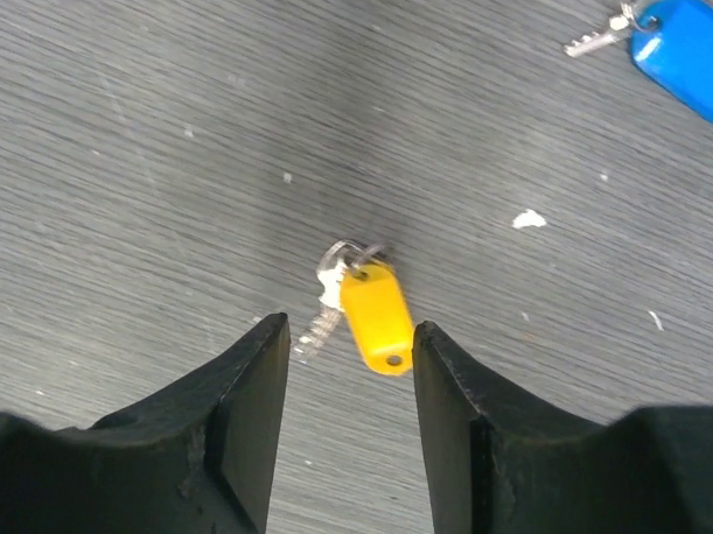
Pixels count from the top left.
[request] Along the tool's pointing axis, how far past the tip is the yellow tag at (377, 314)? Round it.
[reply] 0.02 m
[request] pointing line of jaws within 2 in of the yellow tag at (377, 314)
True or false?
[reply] true
